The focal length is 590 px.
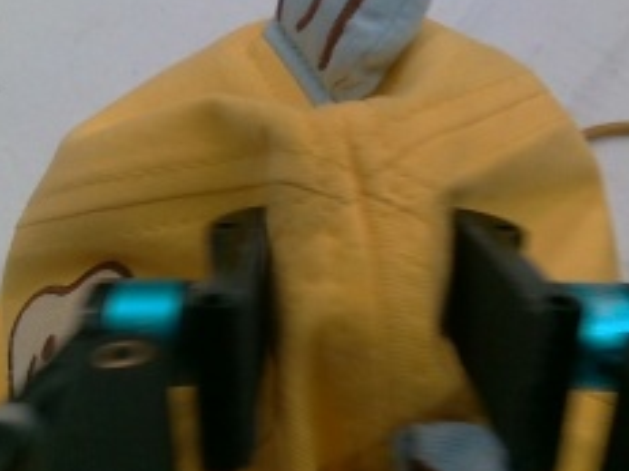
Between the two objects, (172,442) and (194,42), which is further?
(194,42)

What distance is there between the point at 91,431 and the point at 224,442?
26 millimetres

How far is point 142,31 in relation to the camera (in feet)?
0.803

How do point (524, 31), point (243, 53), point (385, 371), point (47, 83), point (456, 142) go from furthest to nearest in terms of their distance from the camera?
point (524, 31) > point (47, 83) > point (243, 53) > point (456, 142) > point (385, 371)

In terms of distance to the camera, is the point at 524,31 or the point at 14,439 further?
the point at 524,31

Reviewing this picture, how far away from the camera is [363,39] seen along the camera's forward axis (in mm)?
131

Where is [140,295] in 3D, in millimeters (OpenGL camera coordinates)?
(-24, -8, -82)

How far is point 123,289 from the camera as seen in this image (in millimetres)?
83

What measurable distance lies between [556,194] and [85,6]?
205 millimetres

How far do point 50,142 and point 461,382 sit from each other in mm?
181

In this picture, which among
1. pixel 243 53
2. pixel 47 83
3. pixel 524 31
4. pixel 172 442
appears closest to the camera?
pixel 172 442

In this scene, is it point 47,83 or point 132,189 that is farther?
point 47,83

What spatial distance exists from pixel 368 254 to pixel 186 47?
18.1cm

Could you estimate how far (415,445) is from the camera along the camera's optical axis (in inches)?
3.54

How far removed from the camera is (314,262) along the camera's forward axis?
0.094 metres

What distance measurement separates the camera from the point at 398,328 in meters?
0.093

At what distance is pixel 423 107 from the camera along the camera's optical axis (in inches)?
4.78

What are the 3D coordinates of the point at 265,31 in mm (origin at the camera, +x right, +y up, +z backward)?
(-13, 53, -154)

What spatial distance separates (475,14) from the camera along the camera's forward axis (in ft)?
0.908

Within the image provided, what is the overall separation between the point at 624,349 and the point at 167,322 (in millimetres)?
58

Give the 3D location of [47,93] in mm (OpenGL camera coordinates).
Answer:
(-103, 55, -225)

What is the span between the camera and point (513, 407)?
0.080m

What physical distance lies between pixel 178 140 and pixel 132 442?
0.080 m
